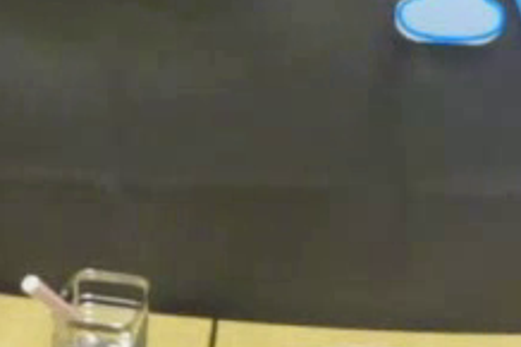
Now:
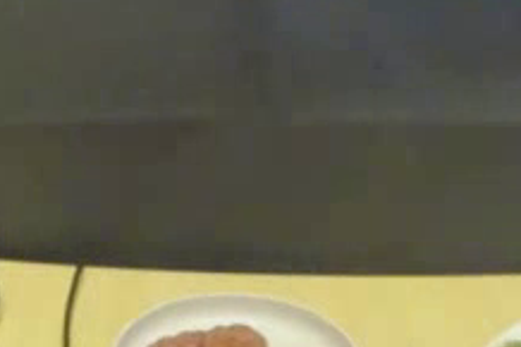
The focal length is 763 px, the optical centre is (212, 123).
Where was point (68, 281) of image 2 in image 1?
[205, 331]
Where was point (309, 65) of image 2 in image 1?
[442, 137]
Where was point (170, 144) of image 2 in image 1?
[310, 206]
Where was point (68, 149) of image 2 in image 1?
[212, 207]
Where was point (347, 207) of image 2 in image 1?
[466, 268]
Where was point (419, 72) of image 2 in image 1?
out of view
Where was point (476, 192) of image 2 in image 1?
out of view
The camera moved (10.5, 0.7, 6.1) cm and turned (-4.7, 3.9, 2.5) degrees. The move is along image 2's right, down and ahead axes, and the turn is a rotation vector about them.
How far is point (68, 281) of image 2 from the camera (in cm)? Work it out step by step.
Match in image 1: (205, 331)
Lens distortion: too large to triangulate
Depth by eye ~ 83.3 cm
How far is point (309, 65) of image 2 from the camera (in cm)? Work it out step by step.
Match in image 1: (442, 137)
Lens distortion: too large to triangulate
Depth by eye ~ 82.1 cm
